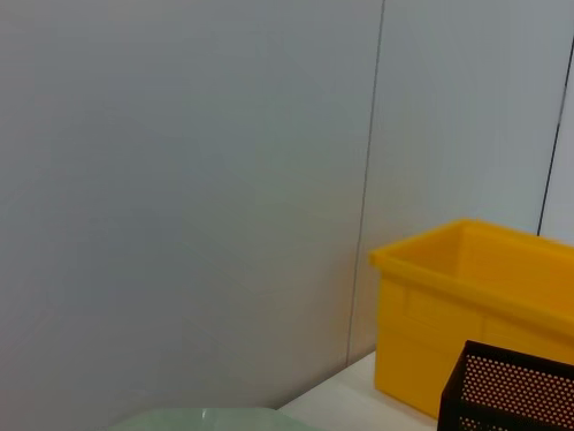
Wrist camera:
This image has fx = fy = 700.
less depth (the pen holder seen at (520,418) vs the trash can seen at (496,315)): The pen holder.
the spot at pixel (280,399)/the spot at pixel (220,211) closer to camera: The spot at pixel (220,211).
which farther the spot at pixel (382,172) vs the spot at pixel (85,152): The spot at pixel (382,172).
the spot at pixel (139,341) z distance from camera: 41.8cm.
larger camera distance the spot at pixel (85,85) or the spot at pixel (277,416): The spot at pixel (277,416).
